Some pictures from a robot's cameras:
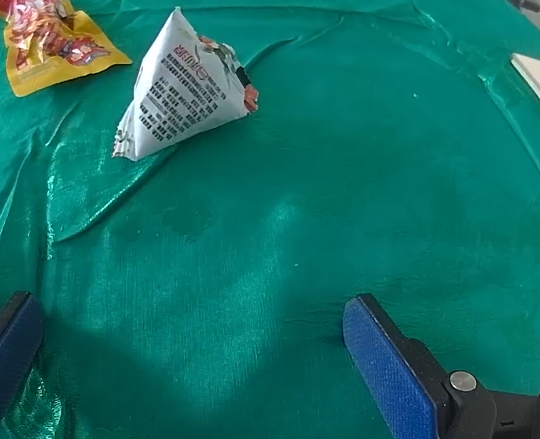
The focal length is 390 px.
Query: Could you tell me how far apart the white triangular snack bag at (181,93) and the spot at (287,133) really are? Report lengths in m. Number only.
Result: 0.051
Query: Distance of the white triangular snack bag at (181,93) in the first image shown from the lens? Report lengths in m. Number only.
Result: 0.135
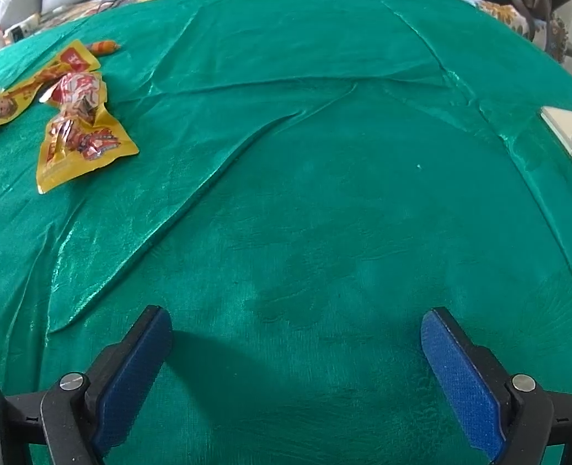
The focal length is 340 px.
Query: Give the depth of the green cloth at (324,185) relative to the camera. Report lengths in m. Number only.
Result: 0.157
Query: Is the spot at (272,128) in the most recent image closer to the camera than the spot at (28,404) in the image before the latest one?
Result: no
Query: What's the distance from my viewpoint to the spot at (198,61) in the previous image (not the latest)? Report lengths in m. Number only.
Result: 0.133
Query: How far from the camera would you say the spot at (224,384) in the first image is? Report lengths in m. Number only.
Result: 0.104
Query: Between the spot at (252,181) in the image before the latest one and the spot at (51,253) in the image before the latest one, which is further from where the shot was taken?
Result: spot at (252,181) in the image before the latest one
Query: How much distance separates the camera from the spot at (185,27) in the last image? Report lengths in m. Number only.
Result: 0.318
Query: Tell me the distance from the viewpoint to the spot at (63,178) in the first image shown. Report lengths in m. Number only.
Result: 0.135
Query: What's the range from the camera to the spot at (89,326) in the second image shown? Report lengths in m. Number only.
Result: 0.116
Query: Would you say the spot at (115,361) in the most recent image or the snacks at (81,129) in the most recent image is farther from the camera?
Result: snacks at (81,129) in the most recent image
